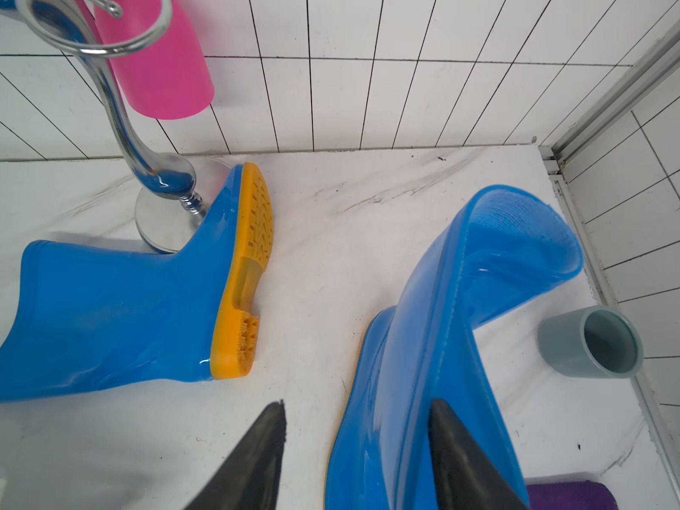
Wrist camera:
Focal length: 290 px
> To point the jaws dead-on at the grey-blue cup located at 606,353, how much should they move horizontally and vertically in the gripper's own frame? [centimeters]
Right by 31.1 centimeters, down by 17.7 centimeters
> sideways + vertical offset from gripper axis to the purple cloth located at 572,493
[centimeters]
Right by 24.1 centimeters, down by 28.1 centimeters
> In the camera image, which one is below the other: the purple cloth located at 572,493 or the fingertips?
The purple cloth located at 572,493
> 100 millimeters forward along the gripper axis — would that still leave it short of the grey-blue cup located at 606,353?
Yep
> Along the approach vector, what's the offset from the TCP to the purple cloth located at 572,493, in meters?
Around 0.115 meters
